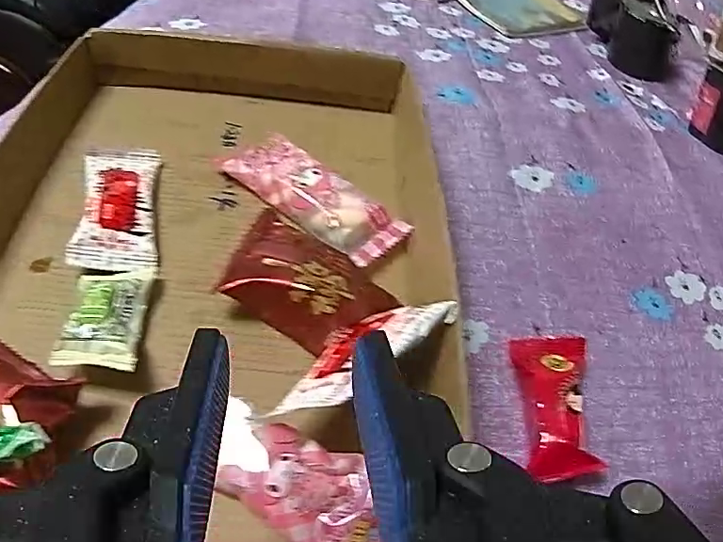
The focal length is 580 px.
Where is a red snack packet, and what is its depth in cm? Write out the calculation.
Position in the image: (293, 282)
Edges: (280, 332), (335, 250)
Apparent span = sqrt((335 - 280)^2 + (332 - 250)^2) = 99 px
True span: about 4.0 cm
Distance = focal length * true span / apparent span = 580 * 4.0 / 99 = 23.4 cm
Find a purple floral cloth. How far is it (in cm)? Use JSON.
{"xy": [596, 222], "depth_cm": 29.1}
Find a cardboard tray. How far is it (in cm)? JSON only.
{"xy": [188, 100], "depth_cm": 35.3}
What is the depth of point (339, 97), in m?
0.353
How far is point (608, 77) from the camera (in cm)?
40.9
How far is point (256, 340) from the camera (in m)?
0.228
